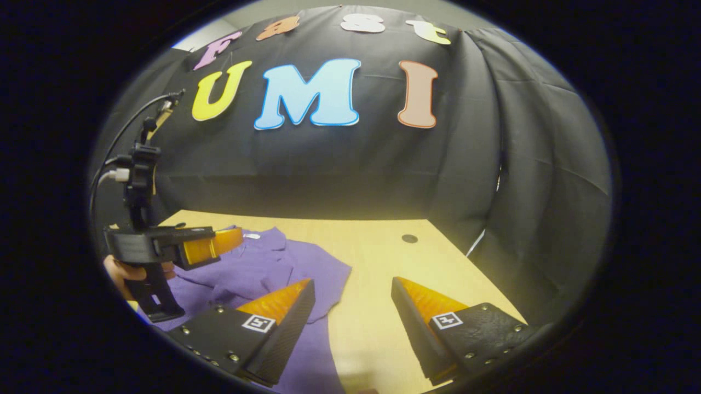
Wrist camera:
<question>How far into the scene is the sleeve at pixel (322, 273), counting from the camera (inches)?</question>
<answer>12.7</answer>
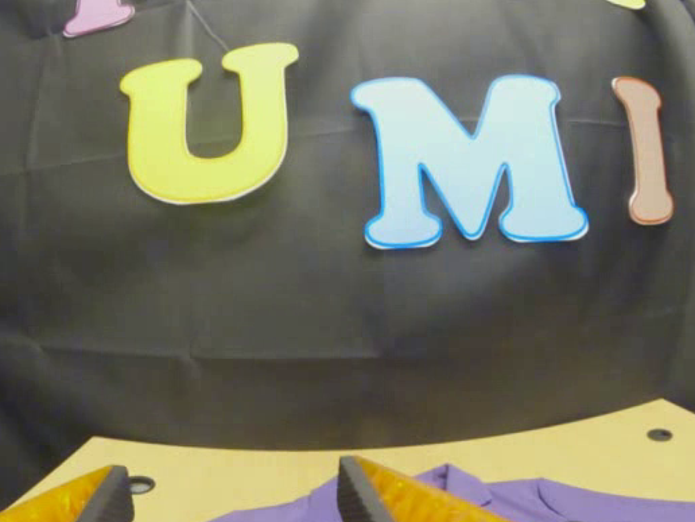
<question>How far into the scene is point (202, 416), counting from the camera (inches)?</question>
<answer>29.0</answer>
